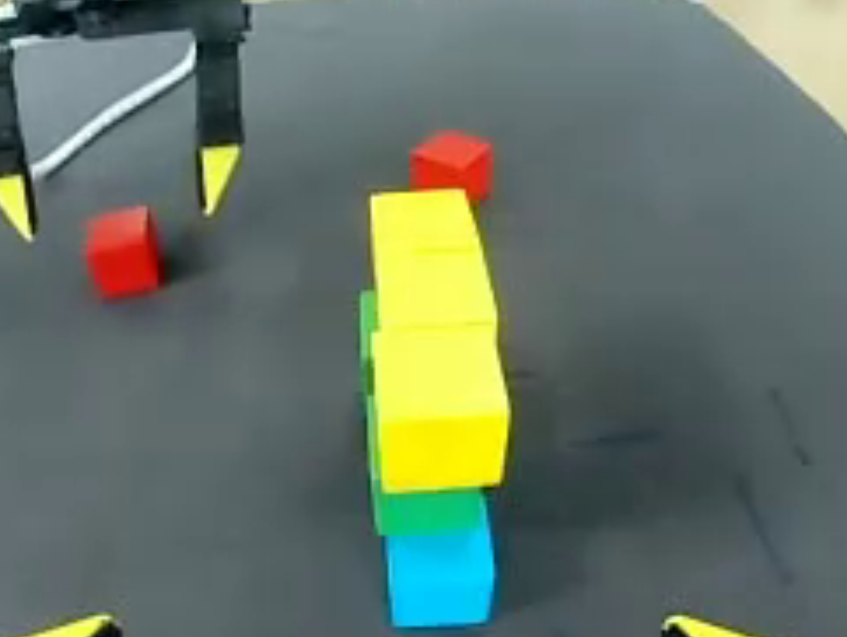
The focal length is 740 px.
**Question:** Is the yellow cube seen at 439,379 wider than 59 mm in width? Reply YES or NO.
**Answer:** NO.

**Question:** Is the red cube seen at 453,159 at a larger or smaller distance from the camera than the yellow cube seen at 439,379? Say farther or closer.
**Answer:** farther

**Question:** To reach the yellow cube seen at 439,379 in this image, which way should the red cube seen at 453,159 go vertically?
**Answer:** down

